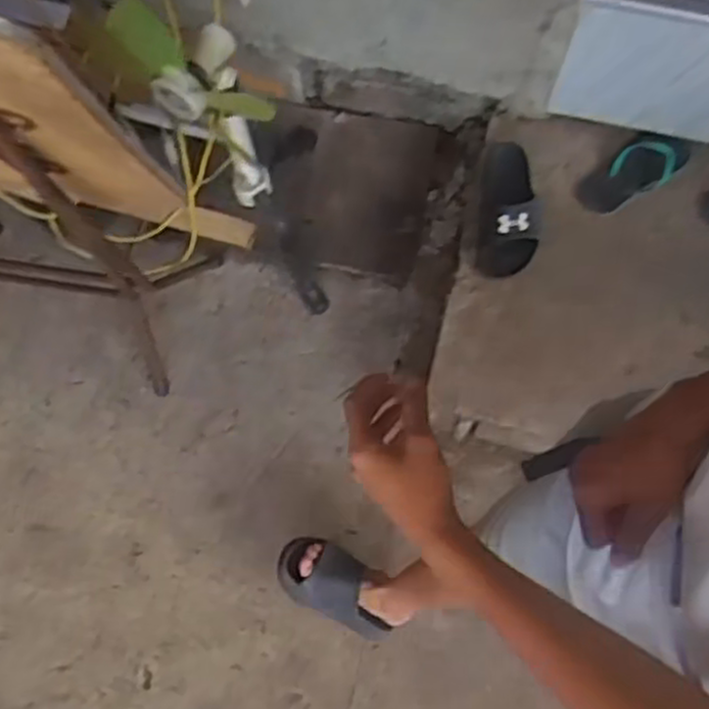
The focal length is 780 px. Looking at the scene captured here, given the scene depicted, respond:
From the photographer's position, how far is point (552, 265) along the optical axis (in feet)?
4.814

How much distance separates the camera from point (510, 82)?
58.99 inches

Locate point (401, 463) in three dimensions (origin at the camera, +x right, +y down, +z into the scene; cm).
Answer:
(3.4, 8.0, 57.6)

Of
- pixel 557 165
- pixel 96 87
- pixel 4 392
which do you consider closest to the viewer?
pixel 96 87

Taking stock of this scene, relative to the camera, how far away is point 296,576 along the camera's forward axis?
1343 millimetres

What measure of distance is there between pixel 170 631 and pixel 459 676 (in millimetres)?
543

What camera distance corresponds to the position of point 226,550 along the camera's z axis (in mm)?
1513

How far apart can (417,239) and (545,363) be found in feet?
1.361

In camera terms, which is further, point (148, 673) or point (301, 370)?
point (301, 370)

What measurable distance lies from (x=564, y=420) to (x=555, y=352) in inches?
5.03

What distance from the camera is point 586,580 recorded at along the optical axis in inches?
26.17

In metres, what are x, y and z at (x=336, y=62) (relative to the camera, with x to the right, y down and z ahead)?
(-0.036, -0.578, 1.547)

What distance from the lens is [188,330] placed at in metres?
1.641

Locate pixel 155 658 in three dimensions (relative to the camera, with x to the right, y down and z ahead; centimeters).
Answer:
(-37.0, 56.4, 145.3)

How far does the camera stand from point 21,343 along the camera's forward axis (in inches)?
65.26

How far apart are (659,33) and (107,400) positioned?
121.7 centimetres

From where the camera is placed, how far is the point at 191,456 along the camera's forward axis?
157.7cm

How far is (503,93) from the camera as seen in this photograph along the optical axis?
5.029 ft

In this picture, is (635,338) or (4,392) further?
(4,392)

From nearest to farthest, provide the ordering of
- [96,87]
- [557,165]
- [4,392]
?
1. [96,87]
2. [557,165]
3. [4,392]

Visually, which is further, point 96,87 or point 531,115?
point 531,115

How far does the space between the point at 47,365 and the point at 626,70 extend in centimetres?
128.0

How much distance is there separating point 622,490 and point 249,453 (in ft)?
3.588
